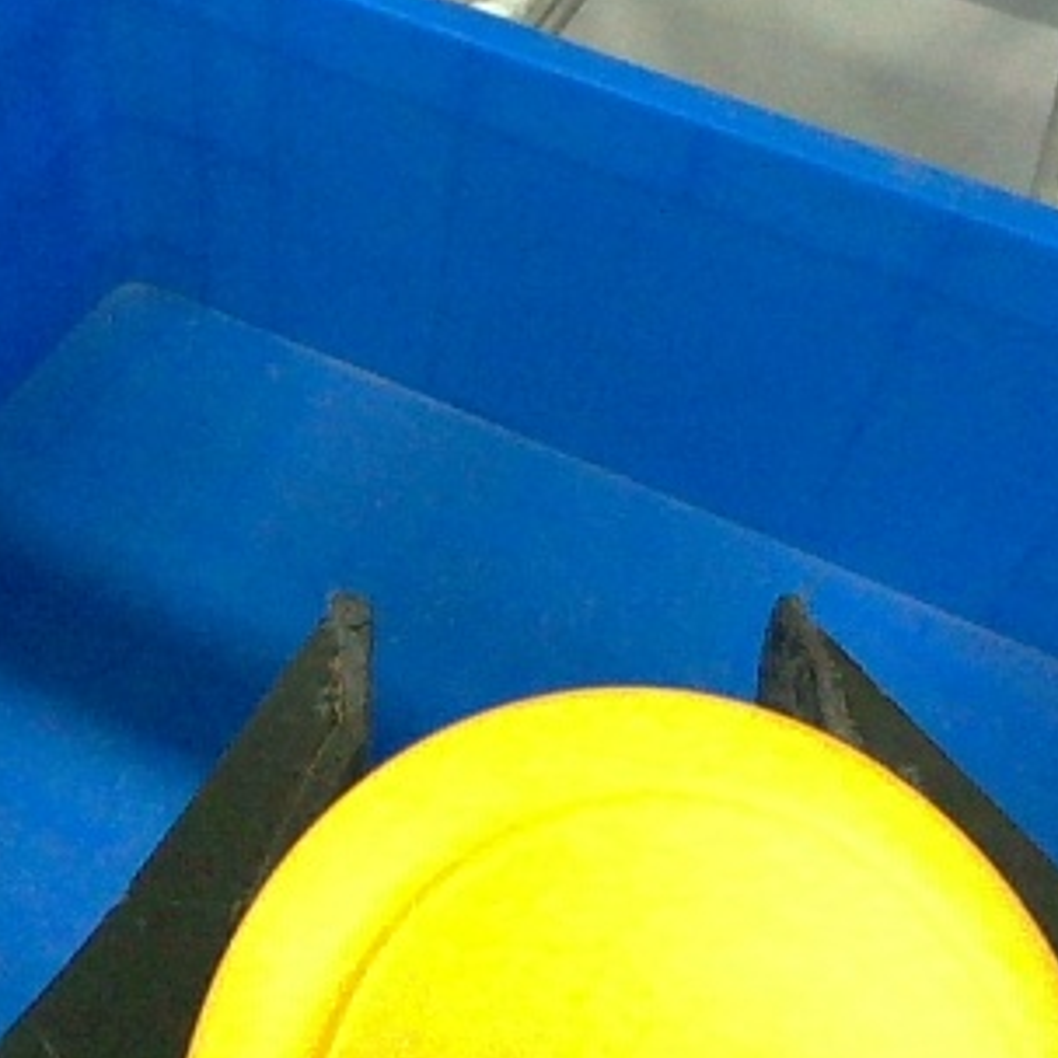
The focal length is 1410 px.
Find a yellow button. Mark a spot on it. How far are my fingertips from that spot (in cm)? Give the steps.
Where the fingertips would meet: at (556, 660), depth: about 10.1 cm
Yellow button: at (654, 958), depth: about 6.0 cm
Forward = object depth - fingertip depth = 6.0 - 10.1 = -4.1 cm
Right of the fingertips: about 0.1 cm
Down from the fingertips: about 0.4 cm
Straight-line distance = sqrt(forward^2 + right^2 + down^2) = sqrt((-4.1)^2 + 0.1^2 + 0.4^2) = 4.1 cm
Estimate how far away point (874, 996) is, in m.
0.067
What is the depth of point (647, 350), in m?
0.431
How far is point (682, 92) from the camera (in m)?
0.376
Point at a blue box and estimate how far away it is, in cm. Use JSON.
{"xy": [689, 141], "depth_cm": 37.4}
